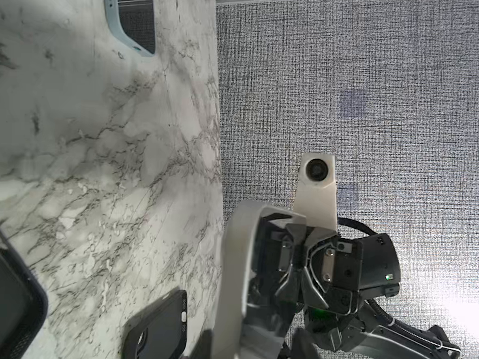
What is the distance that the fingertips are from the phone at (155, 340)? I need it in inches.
9.5 in.
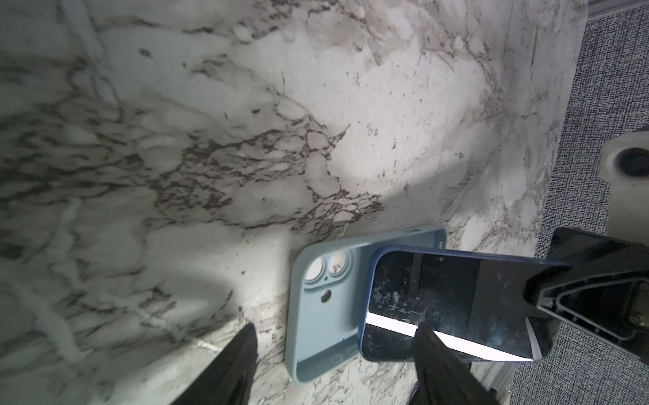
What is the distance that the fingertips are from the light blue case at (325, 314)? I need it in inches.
1.7 in.
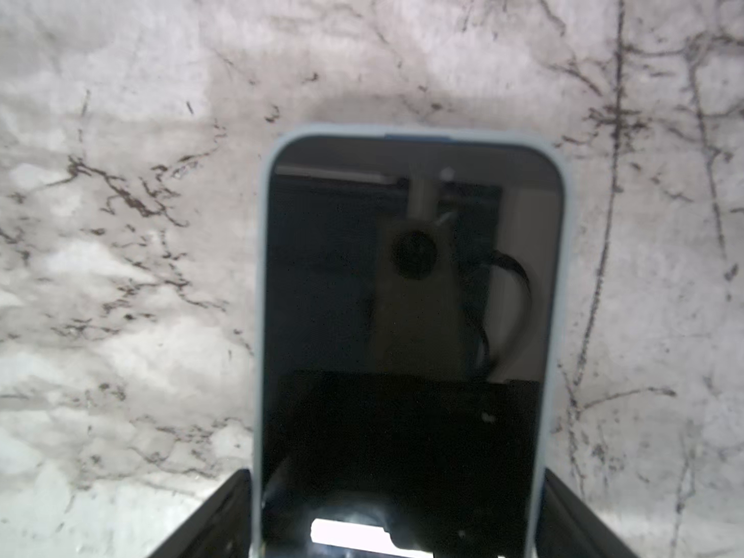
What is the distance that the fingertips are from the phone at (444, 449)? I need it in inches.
0.8 in.
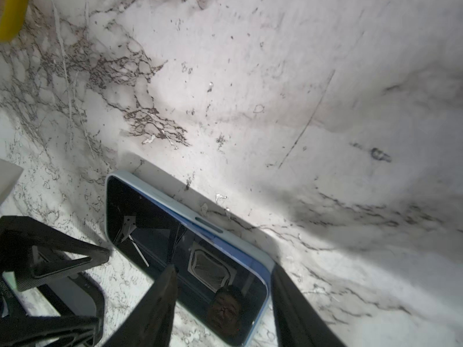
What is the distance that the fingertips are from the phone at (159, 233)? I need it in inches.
3.2 in.
